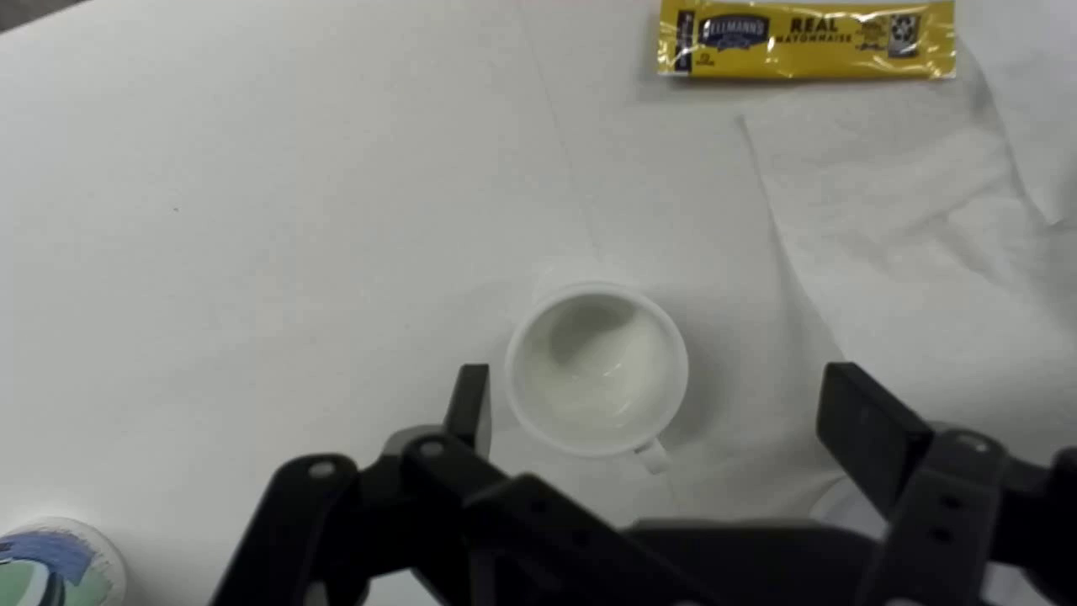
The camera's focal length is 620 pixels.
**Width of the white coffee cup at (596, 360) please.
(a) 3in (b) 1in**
a

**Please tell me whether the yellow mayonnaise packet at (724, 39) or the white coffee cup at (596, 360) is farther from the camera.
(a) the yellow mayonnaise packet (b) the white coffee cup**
b

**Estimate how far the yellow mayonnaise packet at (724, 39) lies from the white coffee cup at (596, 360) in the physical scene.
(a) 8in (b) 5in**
b

